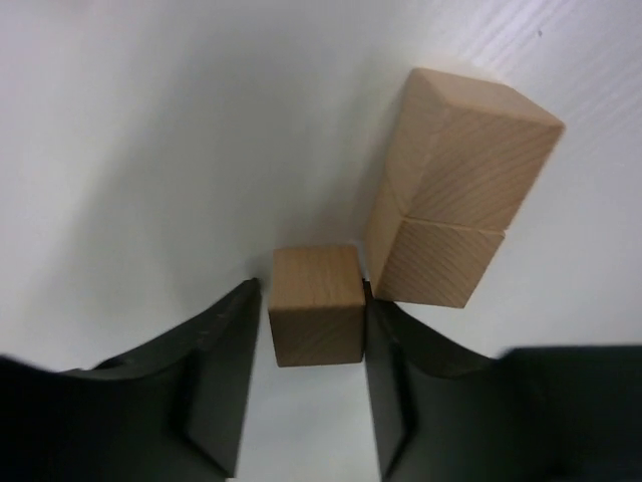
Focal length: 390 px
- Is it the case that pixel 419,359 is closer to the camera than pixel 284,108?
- Yes.
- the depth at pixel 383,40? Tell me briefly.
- Somewhere near 10.2 cm.
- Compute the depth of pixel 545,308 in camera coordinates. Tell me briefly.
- That's 16.6 cm.
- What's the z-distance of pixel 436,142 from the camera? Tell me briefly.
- Close to 8.9 cm.
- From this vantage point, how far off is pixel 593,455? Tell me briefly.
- The depth is 2.9 cm.
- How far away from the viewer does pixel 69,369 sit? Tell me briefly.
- Approximately 17.7 cm.
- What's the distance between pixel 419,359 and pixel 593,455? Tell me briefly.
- Roughly 4.5 cm in a straight line.
